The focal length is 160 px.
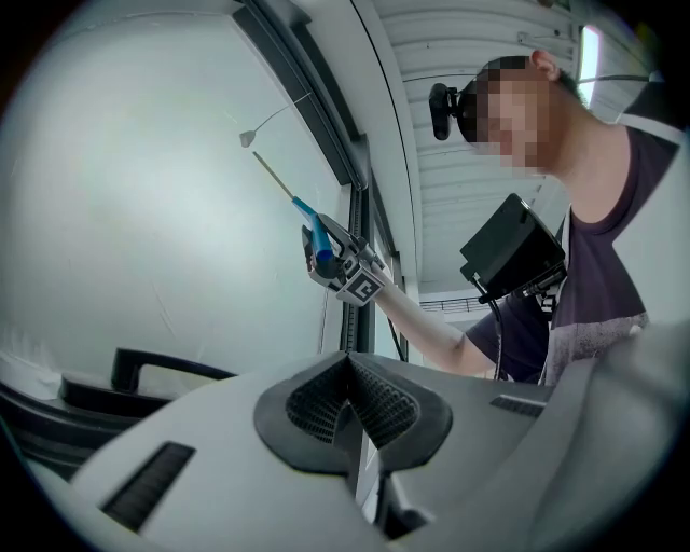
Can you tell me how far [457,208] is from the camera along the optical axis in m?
1.815

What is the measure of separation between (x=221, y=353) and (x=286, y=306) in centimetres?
15.2

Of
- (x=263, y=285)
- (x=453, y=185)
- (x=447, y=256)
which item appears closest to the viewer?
(x=263, y=285)

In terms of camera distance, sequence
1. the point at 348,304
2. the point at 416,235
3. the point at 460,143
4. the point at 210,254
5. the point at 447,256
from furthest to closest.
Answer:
the point at 447,256 → the point at 416,235 → the point at 460,143 → the point at 348,304 → the point at 210,254

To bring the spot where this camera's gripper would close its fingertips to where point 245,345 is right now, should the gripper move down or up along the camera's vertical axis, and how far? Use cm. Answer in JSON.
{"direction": "down", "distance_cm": 5.6}

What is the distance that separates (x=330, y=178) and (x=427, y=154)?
1357 millimetres

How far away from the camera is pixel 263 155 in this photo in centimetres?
28.3

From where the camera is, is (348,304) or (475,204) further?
(475,204)

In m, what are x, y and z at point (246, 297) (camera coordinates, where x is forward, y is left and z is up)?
(0.234, 0.160, -0.036)

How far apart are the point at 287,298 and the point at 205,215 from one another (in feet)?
0.688

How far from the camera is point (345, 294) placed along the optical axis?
0.289 metres

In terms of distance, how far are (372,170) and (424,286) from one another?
3.538 metres

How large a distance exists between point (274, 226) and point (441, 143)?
69.38 inches

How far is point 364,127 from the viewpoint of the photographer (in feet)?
3.094

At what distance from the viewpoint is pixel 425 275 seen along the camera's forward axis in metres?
3.512

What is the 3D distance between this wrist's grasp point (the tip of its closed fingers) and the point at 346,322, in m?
0.318

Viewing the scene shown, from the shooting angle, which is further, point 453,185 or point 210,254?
point 453,185

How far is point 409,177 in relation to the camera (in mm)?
1373

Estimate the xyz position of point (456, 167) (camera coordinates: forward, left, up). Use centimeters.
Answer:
(133.9, -115.9, 113.1)

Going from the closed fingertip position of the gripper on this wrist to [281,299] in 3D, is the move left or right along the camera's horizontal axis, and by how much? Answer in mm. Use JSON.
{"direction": "left", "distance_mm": 136}

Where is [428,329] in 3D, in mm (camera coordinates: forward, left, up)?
(301, -166, -112)

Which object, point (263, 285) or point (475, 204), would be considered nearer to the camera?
point (263, 285)

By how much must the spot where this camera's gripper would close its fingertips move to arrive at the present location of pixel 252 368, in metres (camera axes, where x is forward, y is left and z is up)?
(0.108, 0.158, -0.097)

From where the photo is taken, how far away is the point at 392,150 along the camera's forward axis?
1.099m

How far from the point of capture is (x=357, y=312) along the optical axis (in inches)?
17.17

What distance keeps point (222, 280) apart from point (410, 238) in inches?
87.98

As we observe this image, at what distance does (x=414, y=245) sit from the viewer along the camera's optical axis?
2246 millimetres
